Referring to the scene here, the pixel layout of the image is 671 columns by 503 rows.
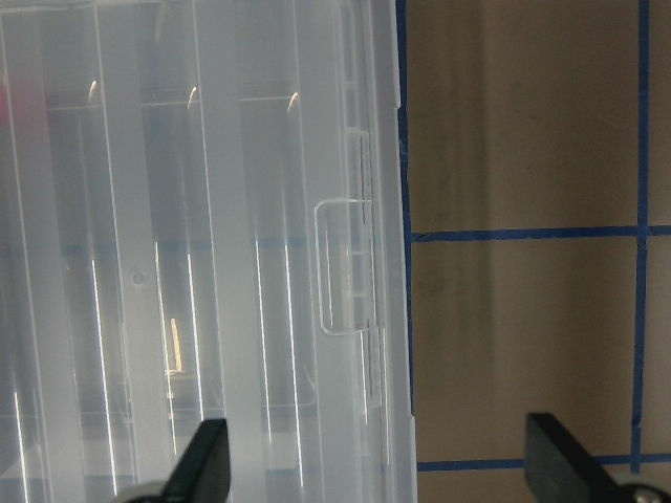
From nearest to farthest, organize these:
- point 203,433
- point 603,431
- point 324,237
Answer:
1. point 203,433
2. point 324,237
3. point 603,431

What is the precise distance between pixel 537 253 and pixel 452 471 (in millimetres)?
242

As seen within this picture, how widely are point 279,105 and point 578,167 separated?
0.973ft

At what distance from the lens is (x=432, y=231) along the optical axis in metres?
0.483

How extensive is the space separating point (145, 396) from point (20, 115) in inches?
10.21

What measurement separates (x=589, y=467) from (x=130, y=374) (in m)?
0.394

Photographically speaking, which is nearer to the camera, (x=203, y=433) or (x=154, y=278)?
(x=203, y=433)

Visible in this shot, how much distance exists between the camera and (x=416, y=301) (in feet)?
1.608

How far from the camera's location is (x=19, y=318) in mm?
417

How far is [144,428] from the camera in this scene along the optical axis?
426 mm

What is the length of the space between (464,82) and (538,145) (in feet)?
0.310

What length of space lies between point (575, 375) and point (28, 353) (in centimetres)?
51.8

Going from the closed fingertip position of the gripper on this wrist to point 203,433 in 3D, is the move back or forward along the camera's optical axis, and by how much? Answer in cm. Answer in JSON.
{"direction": "back", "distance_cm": 2.5}

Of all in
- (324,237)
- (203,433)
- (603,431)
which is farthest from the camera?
(603,431)

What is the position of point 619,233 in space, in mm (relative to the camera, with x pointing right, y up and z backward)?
(281, 20, -484)

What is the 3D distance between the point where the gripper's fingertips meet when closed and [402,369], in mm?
206

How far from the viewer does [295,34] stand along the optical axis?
39.9cm

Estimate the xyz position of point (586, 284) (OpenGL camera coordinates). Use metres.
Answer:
(0.251, -0.032, -0.489)

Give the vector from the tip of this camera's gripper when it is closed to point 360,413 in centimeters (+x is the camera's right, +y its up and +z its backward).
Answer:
(0.7, -7.5, -24.2)

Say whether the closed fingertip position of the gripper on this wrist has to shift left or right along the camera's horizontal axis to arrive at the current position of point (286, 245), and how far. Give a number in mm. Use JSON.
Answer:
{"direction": "left", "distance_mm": 55}

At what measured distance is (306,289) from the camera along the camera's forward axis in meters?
0.413

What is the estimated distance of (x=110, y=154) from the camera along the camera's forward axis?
0.408 metres

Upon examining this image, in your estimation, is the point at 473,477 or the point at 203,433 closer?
the point at 203,433

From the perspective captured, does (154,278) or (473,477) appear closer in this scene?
(154,278)

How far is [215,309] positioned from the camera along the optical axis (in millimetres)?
419

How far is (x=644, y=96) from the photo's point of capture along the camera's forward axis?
47.1cm

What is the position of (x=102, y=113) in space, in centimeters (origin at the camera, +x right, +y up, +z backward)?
(-19.6, 11.7, -40.5)
